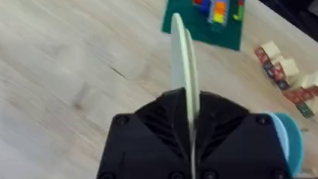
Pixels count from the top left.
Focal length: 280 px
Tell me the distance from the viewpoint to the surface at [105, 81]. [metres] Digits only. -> 0.487
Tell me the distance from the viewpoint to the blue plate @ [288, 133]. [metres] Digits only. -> 0.409
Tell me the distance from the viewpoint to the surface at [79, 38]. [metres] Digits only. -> 0.501
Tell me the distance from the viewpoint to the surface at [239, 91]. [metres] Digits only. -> 0.523
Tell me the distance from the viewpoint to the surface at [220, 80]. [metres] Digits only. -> 0.523
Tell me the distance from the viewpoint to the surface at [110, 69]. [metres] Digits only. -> 0.495
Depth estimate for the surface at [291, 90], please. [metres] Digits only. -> 0.512
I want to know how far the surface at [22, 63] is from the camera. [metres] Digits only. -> 0.474
